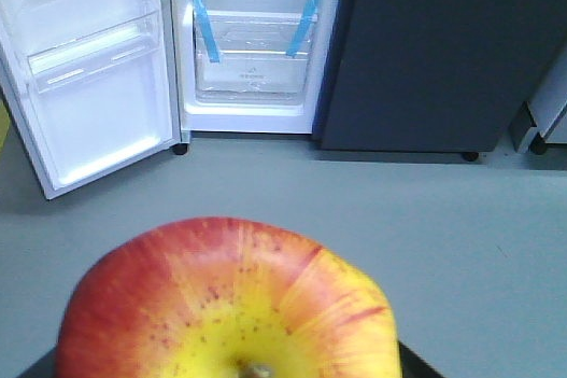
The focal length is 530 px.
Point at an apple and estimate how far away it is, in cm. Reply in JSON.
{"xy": [228, 372], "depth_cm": 9.5}
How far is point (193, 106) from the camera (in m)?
1.432
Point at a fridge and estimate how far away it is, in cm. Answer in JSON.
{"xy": [109, 81], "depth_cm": 115.7}
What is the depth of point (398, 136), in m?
1.405
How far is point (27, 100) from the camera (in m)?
1.061
